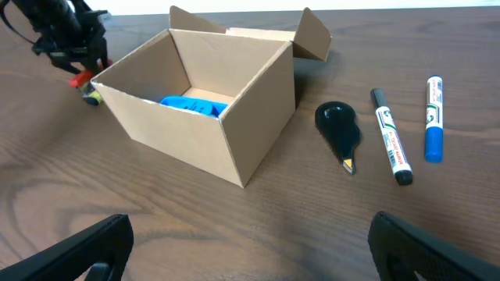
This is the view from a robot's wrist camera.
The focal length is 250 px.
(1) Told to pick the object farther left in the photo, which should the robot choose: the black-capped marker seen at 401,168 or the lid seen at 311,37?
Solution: the lid
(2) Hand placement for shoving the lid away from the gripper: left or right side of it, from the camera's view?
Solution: left
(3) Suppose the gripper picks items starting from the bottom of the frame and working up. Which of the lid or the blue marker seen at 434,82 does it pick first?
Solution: the blue marker
